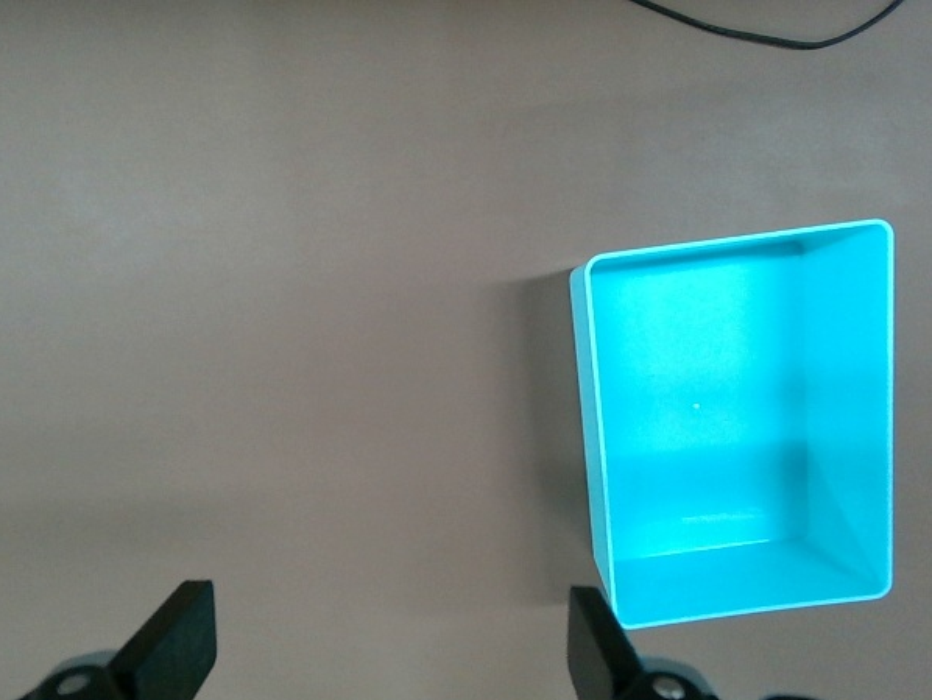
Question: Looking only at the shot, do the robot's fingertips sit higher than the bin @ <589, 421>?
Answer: no

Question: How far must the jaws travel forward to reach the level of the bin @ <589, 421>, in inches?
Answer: 14.8 inches

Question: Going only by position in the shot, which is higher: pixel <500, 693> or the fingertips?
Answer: the fingertips

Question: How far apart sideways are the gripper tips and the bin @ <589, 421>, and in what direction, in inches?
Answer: 6.0 inches to the right

